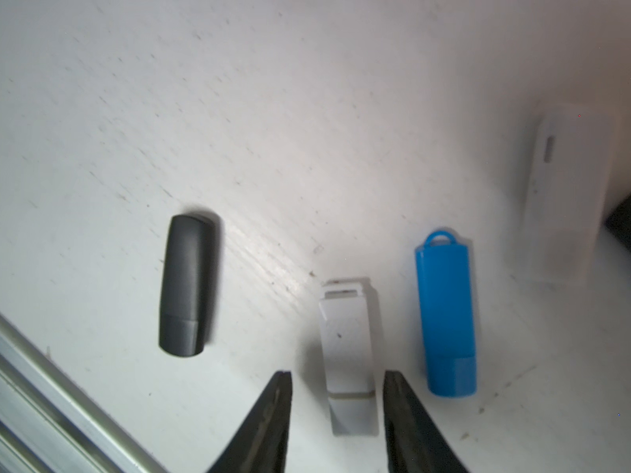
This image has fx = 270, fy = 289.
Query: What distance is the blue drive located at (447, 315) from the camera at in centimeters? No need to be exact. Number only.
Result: 9
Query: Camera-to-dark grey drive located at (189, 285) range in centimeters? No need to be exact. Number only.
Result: 10
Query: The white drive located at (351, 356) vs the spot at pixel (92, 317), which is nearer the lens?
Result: white drive located at (351, 356)
